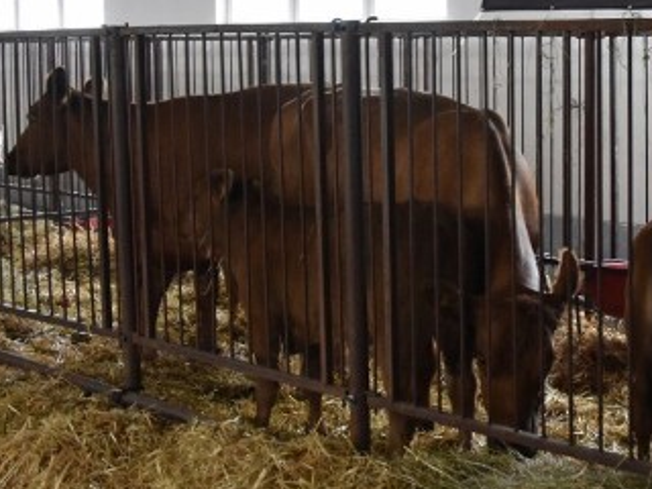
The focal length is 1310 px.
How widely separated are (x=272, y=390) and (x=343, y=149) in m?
1.01

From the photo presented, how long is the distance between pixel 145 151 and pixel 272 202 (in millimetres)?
601

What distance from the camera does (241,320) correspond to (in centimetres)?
684

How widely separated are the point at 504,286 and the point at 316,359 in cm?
91

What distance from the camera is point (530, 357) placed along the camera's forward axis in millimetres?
4192

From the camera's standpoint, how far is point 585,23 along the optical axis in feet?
11.2

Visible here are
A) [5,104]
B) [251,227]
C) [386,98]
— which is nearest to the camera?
[386,98]

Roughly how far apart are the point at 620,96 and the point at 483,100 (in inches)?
209

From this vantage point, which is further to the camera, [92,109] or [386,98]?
[92,109]

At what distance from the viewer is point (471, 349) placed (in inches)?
171

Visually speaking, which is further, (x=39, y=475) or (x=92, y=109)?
(x=92, y=109)

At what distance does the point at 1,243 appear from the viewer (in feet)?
21.2

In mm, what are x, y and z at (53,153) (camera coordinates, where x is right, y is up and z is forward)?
(-1175, 406, 5991)

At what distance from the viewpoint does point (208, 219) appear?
4.94 m

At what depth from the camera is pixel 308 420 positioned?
4802mm

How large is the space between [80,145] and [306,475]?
8.92 feet

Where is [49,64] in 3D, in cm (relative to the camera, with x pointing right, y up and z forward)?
(-118, 79, 591)

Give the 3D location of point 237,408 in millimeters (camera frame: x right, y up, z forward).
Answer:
(-330, -627, 5265)

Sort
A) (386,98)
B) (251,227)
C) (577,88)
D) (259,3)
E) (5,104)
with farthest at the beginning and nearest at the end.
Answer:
(259,3) → (577,88) → (5,104) → (251,227) → (386,98)

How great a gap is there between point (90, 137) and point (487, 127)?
3049mm

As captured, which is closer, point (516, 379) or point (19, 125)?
point (516, 379)

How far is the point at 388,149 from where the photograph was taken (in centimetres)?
406

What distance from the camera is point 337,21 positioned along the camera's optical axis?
4263mm
